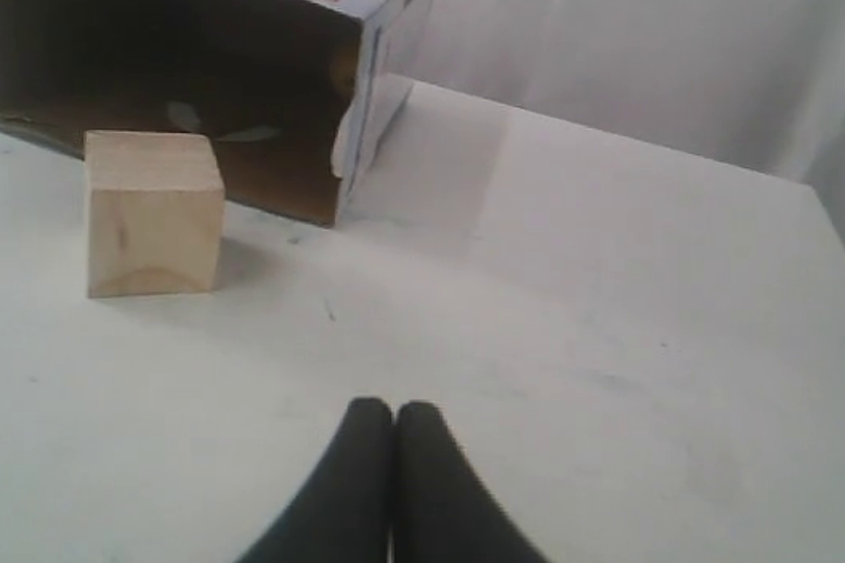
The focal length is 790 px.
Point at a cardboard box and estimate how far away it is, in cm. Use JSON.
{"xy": [247, 23], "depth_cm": 44.3}
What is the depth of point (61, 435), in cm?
31.4
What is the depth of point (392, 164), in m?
0.567
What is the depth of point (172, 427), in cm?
32.8
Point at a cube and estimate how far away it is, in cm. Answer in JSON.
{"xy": [156, 202], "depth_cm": 36.7}
